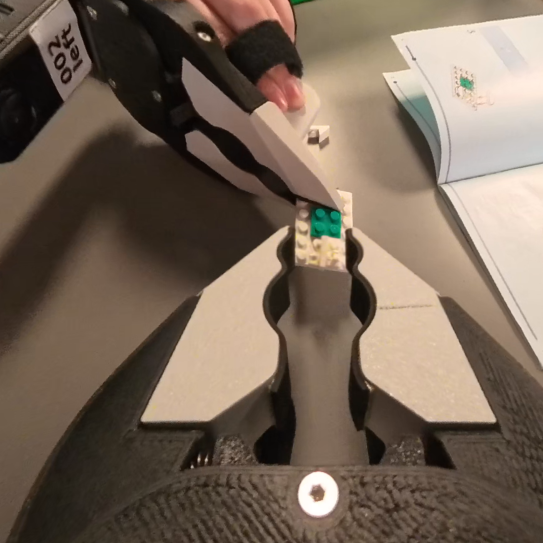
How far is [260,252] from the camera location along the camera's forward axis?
118 mm

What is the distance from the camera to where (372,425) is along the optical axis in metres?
0.075

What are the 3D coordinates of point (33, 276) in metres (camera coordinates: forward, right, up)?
(0.203, -0.124, -0.002)

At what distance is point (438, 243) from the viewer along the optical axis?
19.7 cm

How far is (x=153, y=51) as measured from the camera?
16.4 centimetres

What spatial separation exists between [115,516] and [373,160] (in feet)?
0.752

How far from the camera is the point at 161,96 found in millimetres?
185

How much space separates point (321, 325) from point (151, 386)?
0.117 meters

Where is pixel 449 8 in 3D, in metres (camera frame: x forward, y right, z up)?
(0.306, 0.181, 0.267)

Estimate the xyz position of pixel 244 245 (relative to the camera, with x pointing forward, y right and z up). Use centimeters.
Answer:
(20.4, -1.3, 1.6)

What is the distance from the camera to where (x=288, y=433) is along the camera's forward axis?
15.9 cm

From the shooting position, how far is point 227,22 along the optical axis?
0.169 meters

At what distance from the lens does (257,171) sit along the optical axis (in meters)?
0.188

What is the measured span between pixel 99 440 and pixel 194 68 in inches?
6.02

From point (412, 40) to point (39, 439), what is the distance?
0.319 meters

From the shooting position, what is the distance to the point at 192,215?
0.704ft
